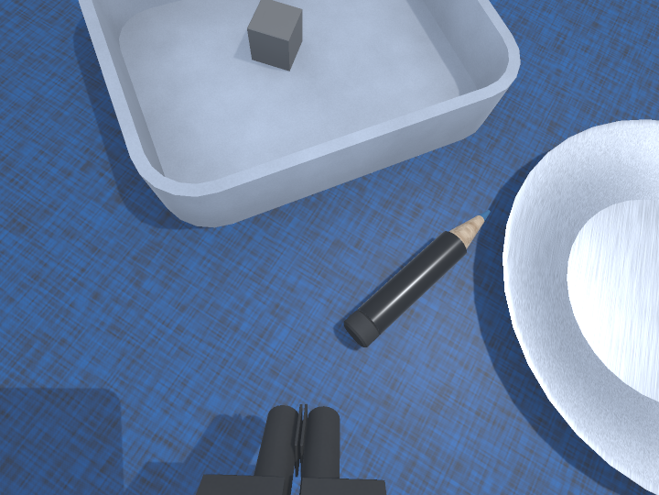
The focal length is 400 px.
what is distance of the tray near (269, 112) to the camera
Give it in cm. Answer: 22.6 cm.
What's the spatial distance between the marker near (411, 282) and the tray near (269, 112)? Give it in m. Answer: About 0.123 m.
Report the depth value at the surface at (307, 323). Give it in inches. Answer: Looks like 7.7 in.
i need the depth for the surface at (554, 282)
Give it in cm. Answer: It's 20.2 cm away.
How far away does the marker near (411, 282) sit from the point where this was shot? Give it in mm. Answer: Approximately 189 mm.
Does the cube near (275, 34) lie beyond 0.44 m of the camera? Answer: No
